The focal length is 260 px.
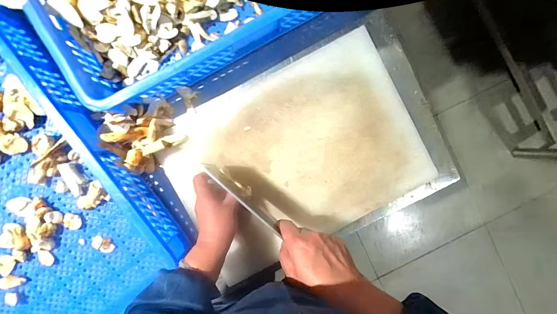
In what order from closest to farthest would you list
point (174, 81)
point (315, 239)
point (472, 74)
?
point (315, 239), point (174, 81), point (472, 74)

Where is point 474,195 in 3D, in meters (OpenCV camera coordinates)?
(0.937, 0.185, 1.264)

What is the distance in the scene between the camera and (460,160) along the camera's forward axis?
1382 millimetres

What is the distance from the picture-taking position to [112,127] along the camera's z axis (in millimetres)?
454

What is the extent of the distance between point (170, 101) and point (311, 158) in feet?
0.957

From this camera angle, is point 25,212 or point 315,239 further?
point 25,212

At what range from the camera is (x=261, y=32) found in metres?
0.492

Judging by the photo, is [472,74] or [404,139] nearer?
[404,139]

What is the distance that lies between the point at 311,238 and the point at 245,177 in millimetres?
200

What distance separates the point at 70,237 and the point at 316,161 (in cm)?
49.2

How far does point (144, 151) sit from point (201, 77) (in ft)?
0.561

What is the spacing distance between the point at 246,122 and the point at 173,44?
195 millimetres

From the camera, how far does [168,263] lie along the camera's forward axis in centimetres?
41.6

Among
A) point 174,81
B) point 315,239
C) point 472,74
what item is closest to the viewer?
point 315,239

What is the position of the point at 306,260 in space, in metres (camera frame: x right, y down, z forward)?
(0.034, 0.129, 0.329)

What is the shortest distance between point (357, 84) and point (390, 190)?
21.3 cm

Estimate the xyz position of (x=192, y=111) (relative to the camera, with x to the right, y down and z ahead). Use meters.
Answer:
(-0.164, -0.087, 0.506)

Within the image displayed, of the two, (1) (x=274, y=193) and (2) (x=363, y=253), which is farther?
(2) (x=363, y=253)

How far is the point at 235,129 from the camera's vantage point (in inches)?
19.53

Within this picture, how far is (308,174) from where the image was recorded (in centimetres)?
50.4

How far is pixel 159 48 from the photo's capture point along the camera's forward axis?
0.477 m

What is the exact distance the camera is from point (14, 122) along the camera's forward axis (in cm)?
48.1

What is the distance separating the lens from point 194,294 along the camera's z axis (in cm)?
32.8
